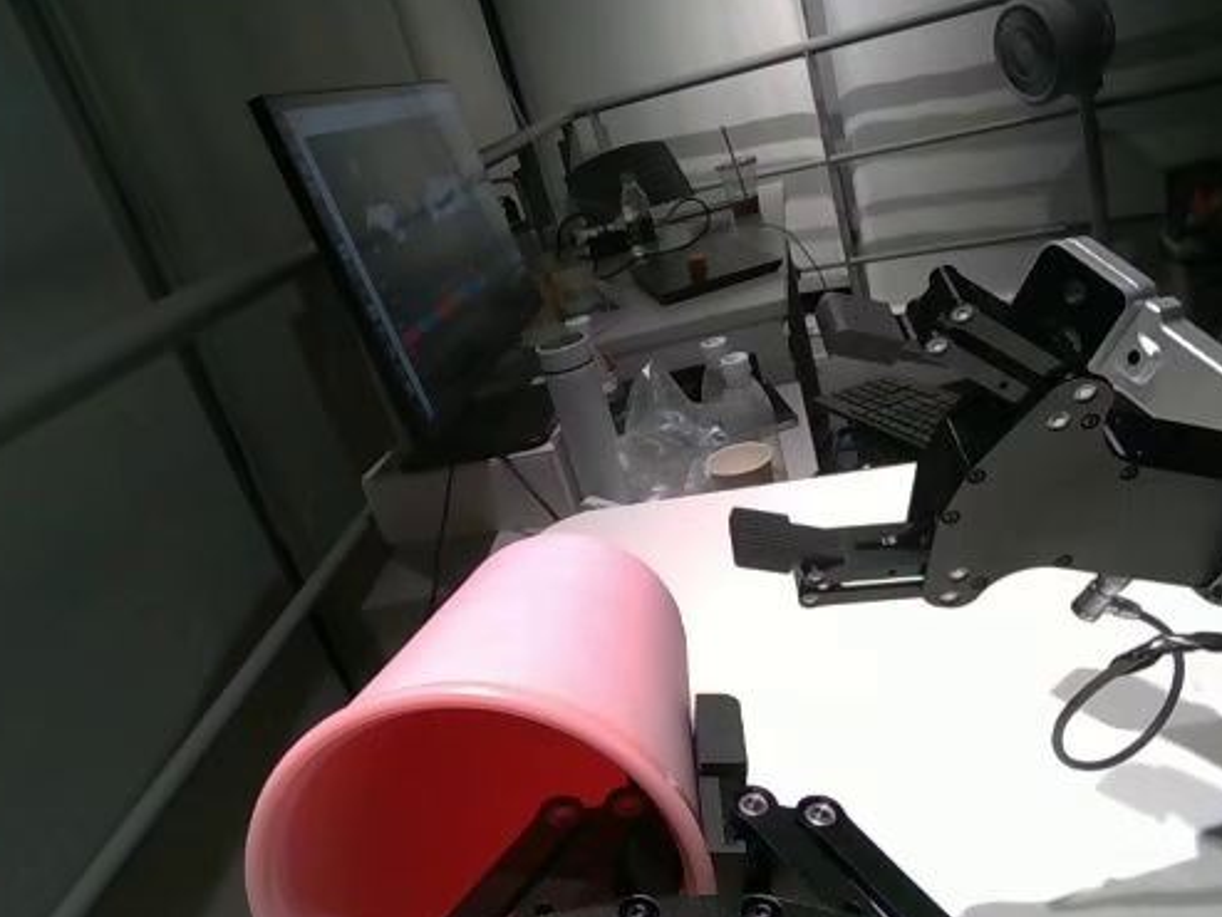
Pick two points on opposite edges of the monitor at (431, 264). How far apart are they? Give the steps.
Physical size ≈ 36.1 cm
Opposite edges: (346, 90), (485, 375)
Size in pixels = √((485 − 346)² + (375 − 90)²) = 317 px
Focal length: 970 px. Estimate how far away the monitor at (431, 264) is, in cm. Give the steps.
Distance from the camera = focal length × physical size ÷ size in pixels = 970 × 36.1 ÷ 317 = 110.5 cm
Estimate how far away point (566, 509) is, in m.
1.184
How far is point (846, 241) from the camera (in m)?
3.059
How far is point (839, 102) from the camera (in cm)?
288.1
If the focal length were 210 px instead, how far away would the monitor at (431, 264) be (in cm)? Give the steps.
Distance from the camera = focal length × physical size ÷ size in pixels = 210 × 36.1 ÷ 317 = 23.9 cm
